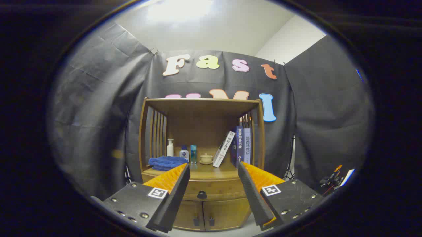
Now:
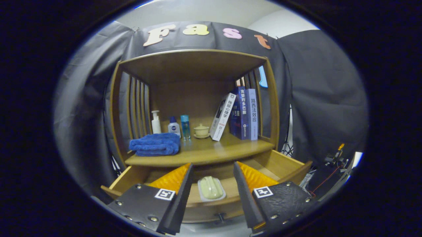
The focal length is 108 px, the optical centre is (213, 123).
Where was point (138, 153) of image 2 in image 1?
[155, 167]
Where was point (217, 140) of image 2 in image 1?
[217, 166]
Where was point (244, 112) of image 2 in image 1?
[239, 147]
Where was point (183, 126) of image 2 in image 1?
[191, 153]
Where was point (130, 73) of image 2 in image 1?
[153, 108]
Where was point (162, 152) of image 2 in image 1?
hidden
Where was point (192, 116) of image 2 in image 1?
[200, 145]
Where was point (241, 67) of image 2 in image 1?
[241, 109]
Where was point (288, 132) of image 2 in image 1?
[290, 160]
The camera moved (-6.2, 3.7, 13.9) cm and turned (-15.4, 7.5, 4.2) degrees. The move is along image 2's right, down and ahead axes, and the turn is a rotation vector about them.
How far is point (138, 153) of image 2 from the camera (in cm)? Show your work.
In image 1: (155, 167)
Lens distortion: too large to triangulate
Depth ~ 29.5 cm
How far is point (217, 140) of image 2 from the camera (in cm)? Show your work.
In image 1: (217, 166)
Lens distortion: too large to triangulate
Depth ~ 47.7 cm
